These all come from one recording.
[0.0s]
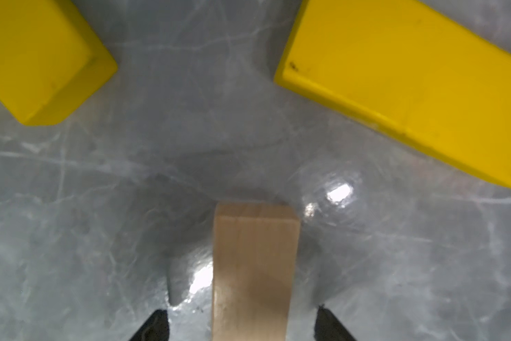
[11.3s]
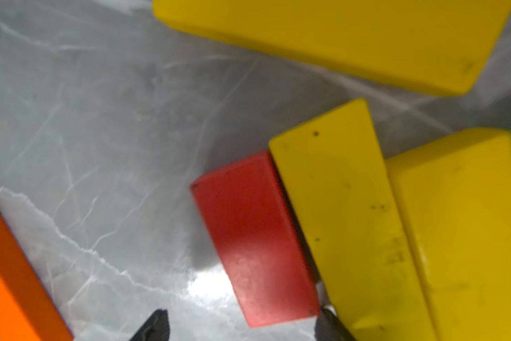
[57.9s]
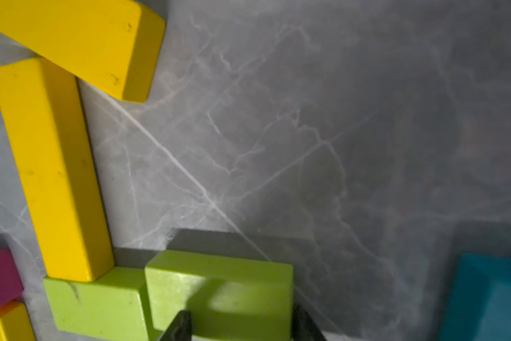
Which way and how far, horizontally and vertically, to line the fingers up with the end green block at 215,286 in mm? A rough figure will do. 7 left and 19 up
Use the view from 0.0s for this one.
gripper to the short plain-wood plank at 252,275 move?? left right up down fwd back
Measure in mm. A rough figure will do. 7 right, 24 up and 0 forward
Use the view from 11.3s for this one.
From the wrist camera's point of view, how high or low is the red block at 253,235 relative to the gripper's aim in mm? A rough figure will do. 39 up
